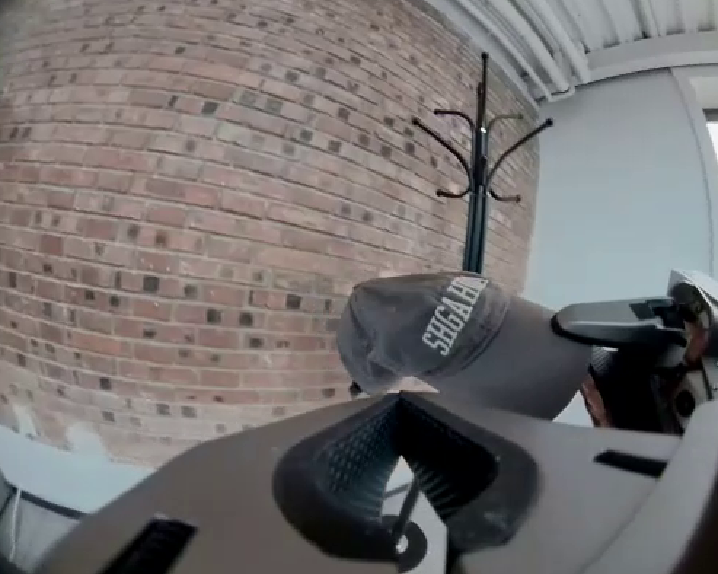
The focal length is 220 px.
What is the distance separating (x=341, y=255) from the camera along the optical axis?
670mm

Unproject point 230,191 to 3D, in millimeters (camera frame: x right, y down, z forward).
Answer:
(-338, -242, 522)

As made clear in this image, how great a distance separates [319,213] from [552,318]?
60.9cm

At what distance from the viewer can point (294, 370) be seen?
25.94 inches

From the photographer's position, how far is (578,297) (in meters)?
0.884

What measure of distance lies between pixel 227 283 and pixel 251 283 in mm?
61

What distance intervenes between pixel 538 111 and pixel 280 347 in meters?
2.269

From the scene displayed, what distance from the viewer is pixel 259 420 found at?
2.060 feet

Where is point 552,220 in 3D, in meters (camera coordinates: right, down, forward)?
(1.229, -0.439, 1.050)

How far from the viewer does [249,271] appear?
0.573m

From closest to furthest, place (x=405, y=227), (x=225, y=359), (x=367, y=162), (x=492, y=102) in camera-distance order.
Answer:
1. (x=225, y=359)
2. (x=367, y=162)
3. (x=405, y=227)
4. (x=492, y=102)

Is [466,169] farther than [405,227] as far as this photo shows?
No

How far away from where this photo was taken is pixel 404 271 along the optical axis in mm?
772

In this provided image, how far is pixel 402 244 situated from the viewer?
0.754m

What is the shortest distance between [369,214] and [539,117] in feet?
5.814

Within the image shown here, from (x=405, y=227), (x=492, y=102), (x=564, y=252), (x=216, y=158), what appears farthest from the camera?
(x=564, y=252)

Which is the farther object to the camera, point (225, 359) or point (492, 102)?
point (492, 102)

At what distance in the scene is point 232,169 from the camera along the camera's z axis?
0.513 m

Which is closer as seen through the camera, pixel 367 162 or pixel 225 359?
pixel 225 359

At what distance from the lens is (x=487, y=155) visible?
0.483m

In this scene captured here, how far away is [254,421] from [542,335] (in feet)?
2.579

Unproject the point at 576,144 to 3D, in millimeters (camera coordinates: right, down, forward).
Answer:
(1403, -980, 876)

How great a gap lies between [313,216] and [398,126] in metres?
0.458
